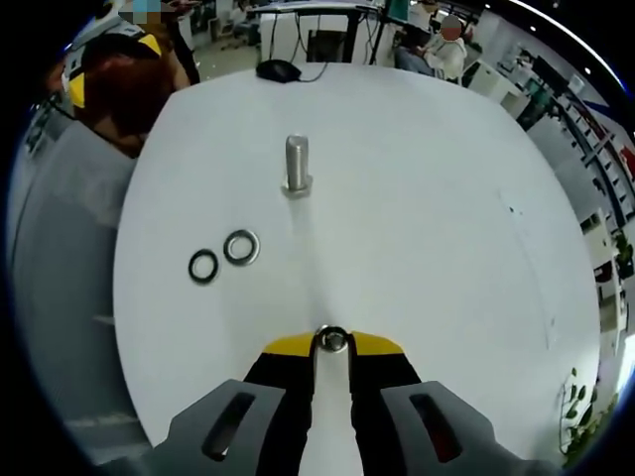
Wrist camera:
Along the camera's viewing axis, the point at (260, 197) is 21.1cm out.
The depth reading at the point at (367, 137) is 26.6cm.
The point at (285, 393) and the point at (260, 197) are 19.1cm apart.
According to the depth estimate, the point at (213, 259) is 18.0cm from the camera.
